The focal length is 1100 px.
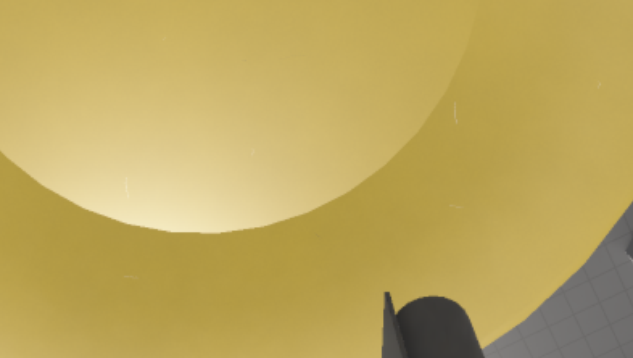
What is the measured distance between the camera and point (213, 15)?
28.5 cm

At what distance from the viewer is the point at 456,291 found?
0.303 metres

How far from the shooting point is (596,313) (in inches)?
12.91

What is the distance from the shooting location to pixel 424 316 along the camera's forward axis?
0.146 m

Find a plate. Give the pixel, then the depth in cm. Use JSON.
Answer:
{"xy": [190, 65], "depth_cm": 28.8}

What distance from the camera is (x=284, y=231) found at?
1.001ft
